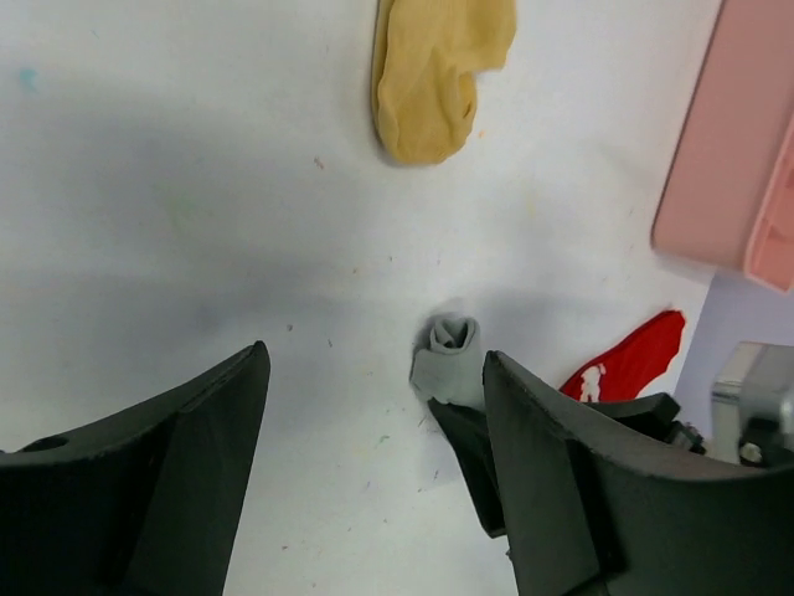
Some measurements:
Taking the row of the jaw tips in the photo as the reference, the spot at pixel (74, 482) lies below it.
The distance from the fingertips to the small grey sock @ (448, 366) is 13.6 cm.
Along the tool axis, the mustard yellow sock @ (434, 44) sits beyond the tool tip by 14.8 cm.
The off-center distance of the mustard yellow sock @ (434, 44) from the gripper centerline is 2.2 cm to the right.
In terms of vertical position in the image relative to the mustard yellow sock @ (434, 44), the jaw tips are further down.
